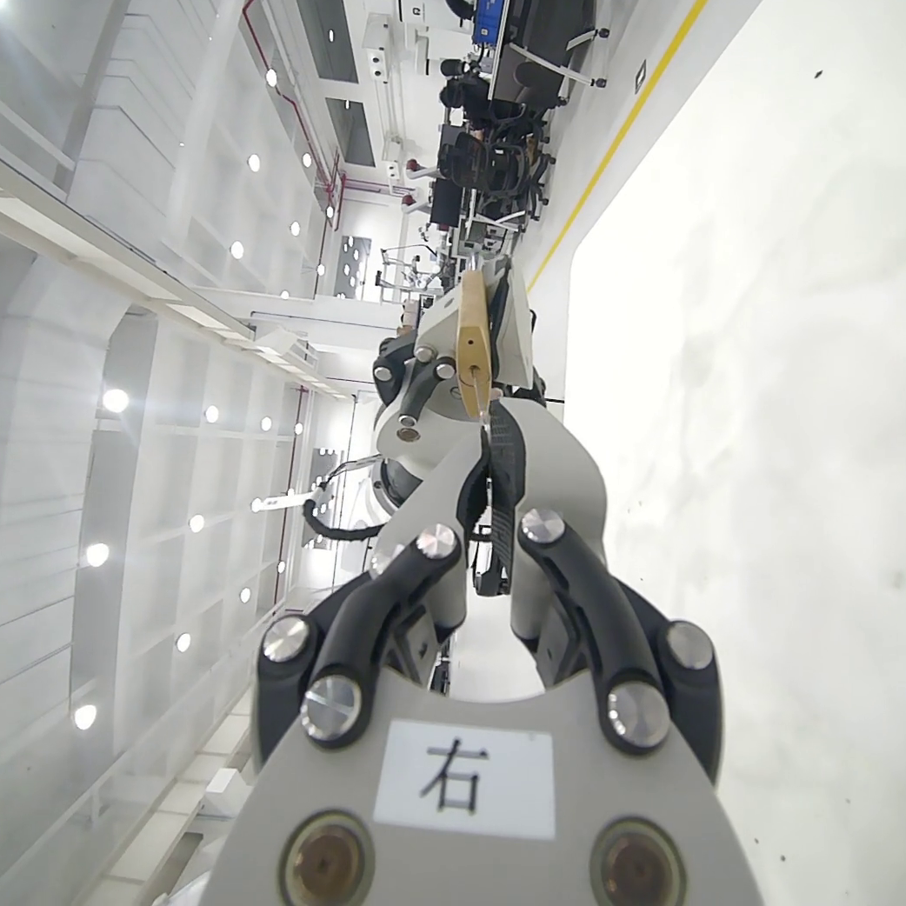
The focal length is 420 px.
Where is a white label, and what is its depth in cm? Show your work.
Location: (443, 776)
Opposite edges: (381, 771), (553, 787)
Size in the image = √((553 − 381)² + (787 − 771)²) = 173 px
Actual size ≈ 2.2 cm
Depth = focal length × actual size ÷ size in the image = 420 × 2.2 ÷ 173 = 5.3 cm
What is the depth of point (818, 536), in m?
0.190
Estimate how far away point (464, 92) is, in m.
3.305
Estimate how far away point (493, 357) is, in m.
0.165
